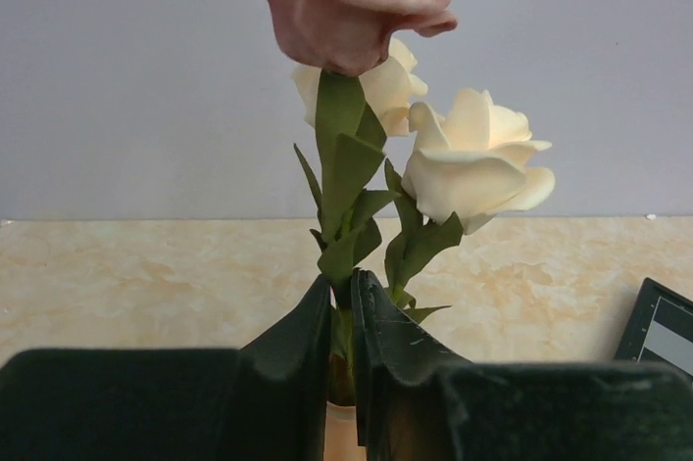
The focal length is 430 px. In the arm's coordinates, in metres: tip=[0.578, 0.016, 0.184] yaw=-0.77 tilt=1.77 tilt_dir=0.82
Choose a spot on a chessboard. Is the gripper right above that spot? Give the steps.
Chessboard: pixel (677, 334)
Where the gripper would land: (346, 281)
Error right in the image ≈ 0.287 m
Error up in the image ≈ 0.104 m, after correcting for the viewing angle (in raw pixels, the point is below the landing spot)
Image right, in the arm's axes = (cos(yaw), sin(yaw)) = (cos(-0.77), sin(-0.77)) = (0.718, -0.696)
Image up, in the arm's axes = (-sin(yaw), cos(yaw)) = (0.696, 0.718)
Move = error right × image right + error up × image up = 0.287 × (0.718, -0.696) + 0.104 × (0.696, 0.718) = (0.278, -0.125) m
New position = tip + move = (0.578, 0.016) + (0.278, -0.125) = (0.856, -0.109) m
Length of the move = √(0.278² + (-0.125)²) = 0.305 m
Lined up (within 0.02 m)? 0.305 ≥ 0.02, so no
